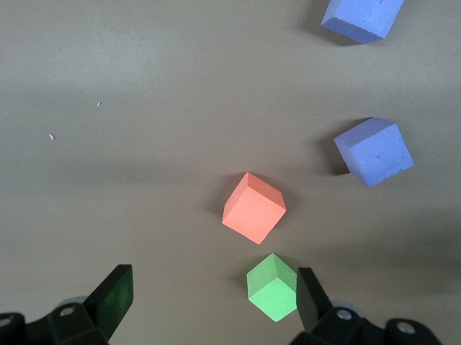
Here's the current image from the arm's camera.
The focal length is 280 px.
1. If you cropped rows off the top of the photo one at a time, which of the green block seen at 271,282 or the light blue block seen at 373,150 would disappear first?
The light blue block
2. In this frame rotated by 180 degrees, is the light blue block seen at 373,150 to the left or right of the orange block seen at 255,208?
Left
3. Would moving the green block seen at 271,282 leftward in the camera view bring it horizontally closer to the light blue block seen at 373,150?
No
